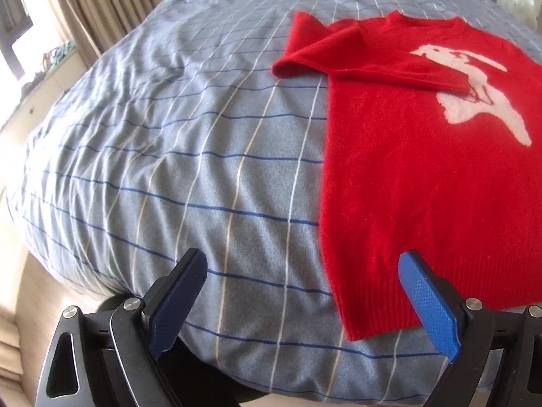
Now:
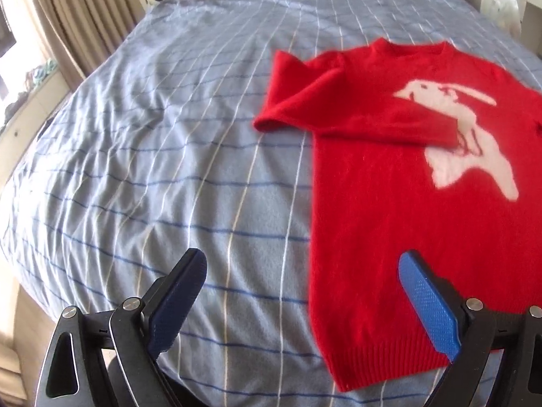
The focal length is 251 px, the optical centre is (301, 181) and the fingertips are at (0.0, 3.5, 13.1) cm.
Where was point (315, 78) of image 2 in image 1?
[333, 33]
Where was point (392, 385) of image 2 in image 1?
[407, 338]
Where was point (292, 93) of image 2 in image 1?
[311, 43]
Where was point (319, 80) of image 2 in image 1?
[337, 34]
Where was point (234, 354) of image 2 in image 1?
[232, 287]
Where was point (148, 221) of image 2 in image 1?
[160, 155]
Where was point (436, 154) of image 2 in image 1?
[448, 98]
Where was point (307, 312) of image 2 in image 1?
[317, 235]
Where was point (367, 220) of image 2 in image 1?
[381, 144]
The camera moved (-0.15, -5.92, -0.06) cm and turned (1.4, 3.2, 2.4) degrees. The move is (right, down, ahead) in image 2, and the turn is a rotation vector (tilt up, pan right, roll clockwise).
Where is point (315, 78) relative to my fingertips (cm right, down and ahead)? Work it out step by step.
Match in image 1: (333, 33)
Lens distortion: too large to triangulate
Depth ≈ 30.8 cm
Right of the camera ≈ 1.9 cm
Down from the camera ≈ -13.4 cm
Offset = (right, down, depth) - fingertips = (1.9, -13.4, 30.8) - (0.0, 3.5, 13.1) = (1.9, -16.9, 17.7) cm
Between the fingers? no
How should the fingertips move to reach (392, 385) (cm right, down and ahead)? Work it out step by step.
Match in image 1: (407, 338)
Lens distortion: too large to triangulate
Depth ≈ 15.2 cm
Right of the camera ≈ 7.9 cm
Down from the camera ≈ 17.6 cm
Offset = (right, down, depth) - fingertips = (7.9, 17.6, 15.2) - (0.0, 3.5, 13.1) = (7.9, 14.1, 2.1) cm
Between the fingers? no
